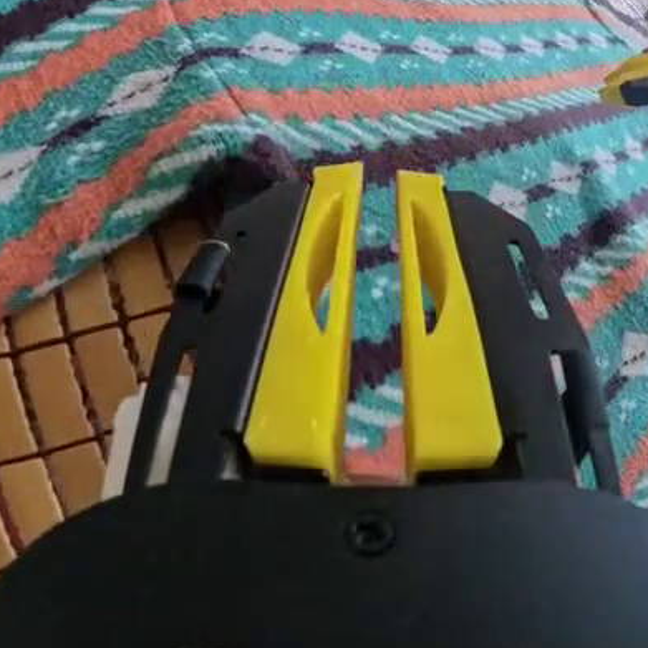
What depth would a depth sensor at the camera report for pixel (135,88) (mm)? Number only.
190
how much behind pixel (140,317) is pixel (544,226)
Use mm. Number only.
74
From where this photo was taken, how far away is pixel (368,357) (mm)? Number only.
194
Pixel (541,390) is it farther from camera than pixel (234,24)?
nope
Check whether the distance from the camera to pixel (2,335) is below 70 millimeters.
nope
